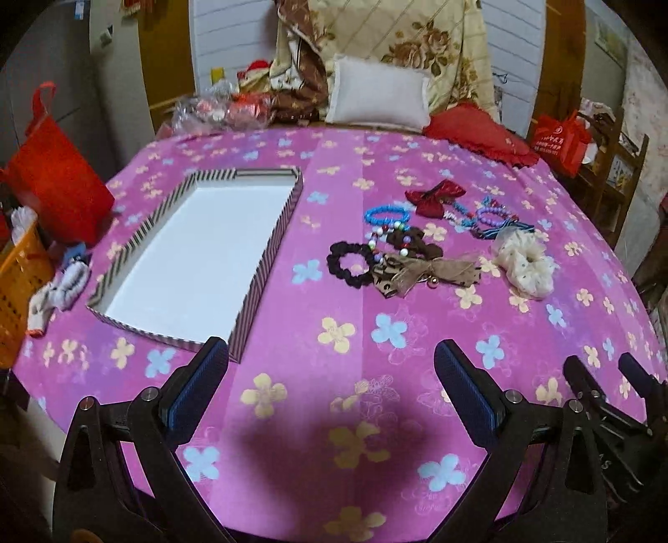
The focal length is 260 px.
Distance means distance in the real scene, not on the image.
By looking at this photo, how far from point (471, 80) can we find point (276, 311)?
3.855 ft

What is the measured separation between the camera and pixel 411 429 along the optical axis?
7.15 inches

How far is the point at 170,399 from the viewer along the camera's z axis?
6.4cm

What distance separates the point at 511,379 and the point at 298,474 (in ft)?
0.73

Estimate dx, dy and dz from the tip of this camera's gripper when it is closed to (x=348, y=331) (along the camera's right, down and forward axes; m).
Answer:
(0.018, 0.022, 0.120)

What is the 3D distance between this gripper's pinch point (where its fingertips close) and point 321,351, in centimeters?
11.1

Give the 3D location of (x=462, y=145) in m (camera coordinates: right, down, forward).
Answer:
(0.417, -0.401, 0.660)

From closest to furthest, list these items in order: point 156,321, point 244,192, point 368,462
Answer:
1. point 368,462
2. point 156,321
3. point 244,192

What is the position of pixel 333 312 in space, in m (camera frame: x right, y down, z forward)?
(0.003, 0.041, 0.264)

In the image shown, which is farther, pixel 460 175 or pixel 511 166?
pixel 511 166

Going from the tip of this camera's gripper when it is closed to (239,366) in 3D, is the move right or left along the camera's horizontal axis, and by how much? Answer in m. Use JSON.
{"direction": "left", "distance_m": 0.086}

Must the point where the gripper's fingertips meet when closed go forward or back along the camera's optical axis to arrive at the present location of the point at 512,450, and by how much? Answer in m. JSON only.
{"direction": "back", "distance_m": 0.089}

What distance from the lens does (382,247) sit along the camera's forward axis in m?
0.33

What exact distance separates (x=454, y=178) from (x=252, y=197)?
419mm

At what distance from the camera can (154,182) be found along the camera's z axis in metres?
0.50

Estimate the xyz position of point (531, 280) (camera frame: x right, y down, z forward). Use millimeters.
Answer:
(267, 10, 265)

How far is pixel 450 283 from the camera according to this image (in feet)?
0.96

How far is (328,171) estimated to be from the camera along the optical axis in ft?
1.58

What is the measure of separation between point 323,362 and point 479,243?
291mm

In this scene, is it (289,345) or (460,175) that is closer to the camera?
(289,345)

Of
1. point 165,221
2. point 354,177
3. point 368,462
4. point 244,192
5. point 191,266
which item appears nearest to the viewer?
point 368,462

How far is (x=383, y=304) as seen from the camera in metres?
0.27

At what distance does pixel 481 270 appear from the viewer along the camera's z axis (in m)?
0.29

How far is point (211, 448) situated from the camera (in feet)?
0.54

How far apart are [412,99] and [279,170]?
0.78 meters

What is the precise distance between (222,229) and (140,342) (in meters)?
0.20

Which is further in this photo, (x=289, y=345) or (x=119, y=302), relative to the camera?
(x=119, y=302)
